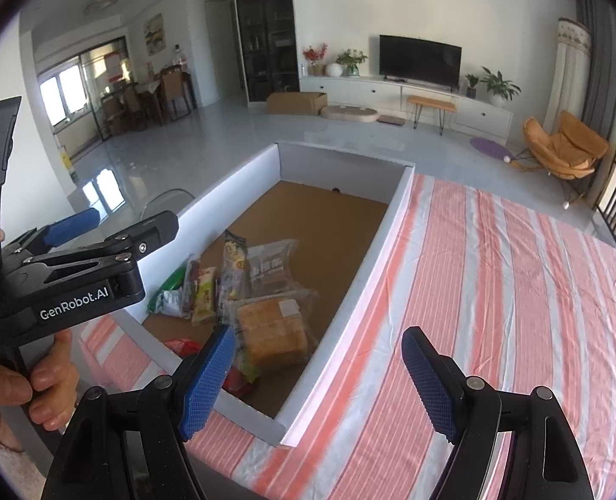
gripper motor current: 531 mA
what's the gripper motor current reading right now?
531 mA
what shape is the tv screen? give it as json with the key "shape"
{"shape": "rectangle"}
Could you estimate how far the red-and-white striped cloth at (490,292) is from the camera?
about 13.5 inches
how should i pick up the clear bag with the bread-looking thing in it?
grip it gently by the loose plastic so you don't squash what's inside.
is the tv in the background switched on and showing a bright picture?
no, the tv's screen is dark.
